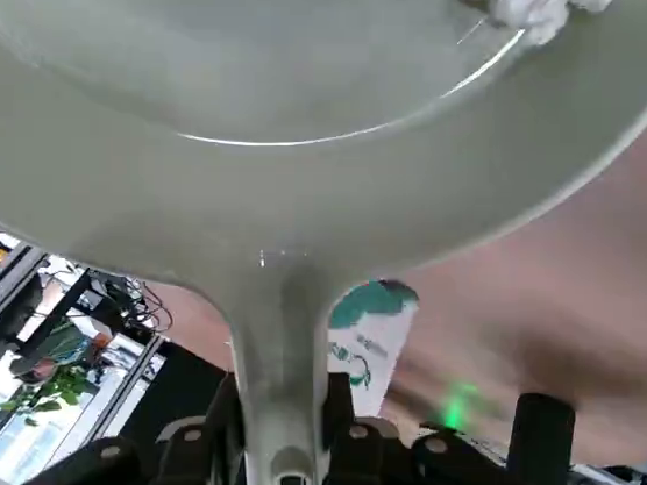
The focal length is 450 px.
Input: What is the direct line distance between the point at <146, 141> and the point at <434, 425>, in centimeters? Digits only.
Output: 126.3
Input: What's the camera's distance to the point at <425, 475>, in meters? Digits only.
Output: 0.097
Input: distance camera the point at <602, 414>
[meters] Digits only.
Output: 0.776
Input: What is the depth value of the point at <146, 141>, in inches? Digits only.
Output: 6.4
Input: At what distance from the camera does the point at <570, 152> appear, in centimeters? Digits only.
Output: 12.8
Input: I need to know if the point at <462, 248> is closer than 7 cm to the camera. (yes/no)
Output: no
